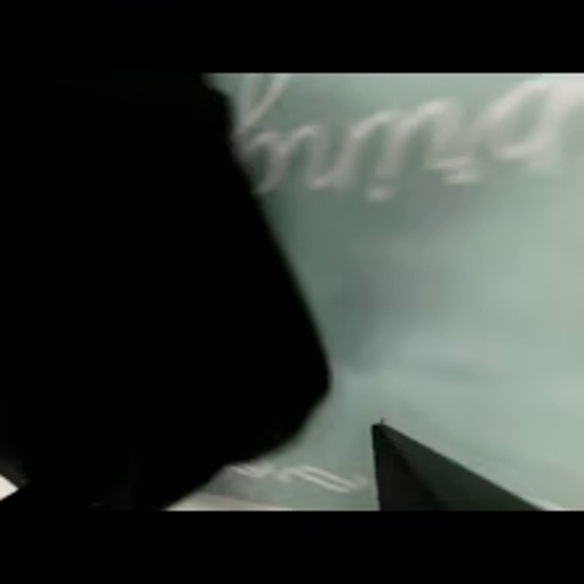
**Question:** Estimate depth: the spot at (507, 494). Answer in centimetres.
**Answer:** 14.1 centimetres.

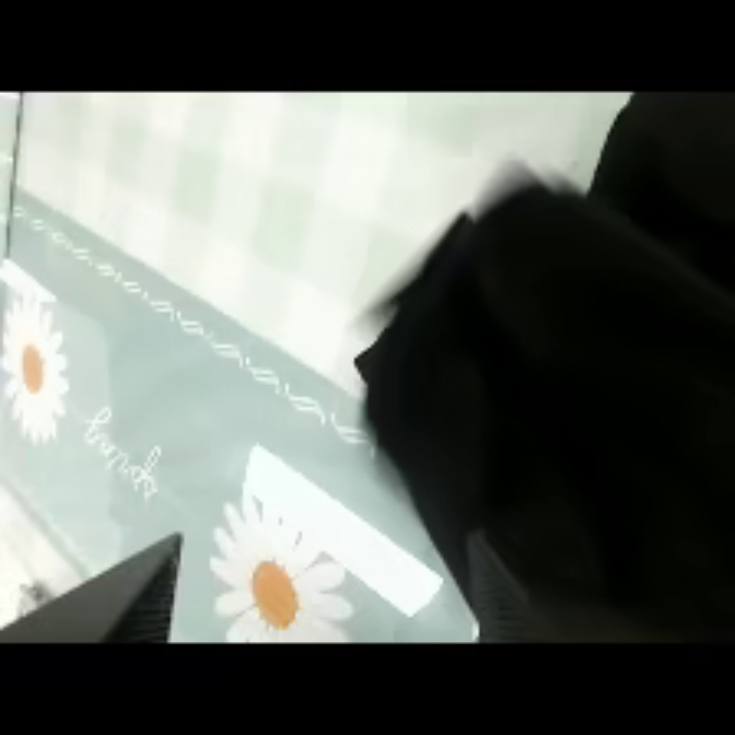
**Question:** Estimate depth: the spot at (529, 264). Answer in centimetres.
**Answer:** 27.3 centimetres.

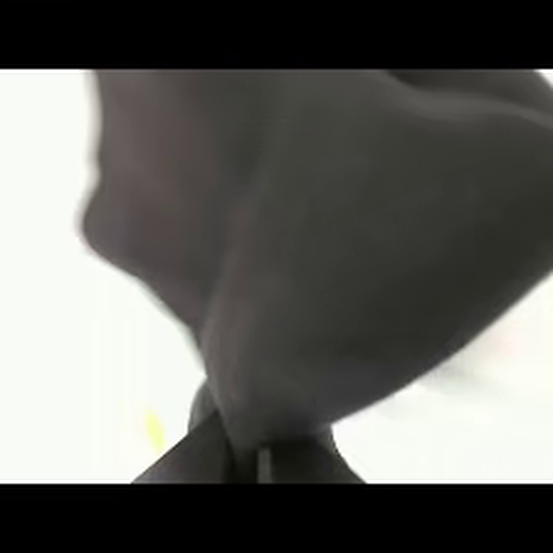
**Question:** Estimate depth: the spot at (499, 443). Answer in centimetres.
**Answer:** 24.2 centimetres.

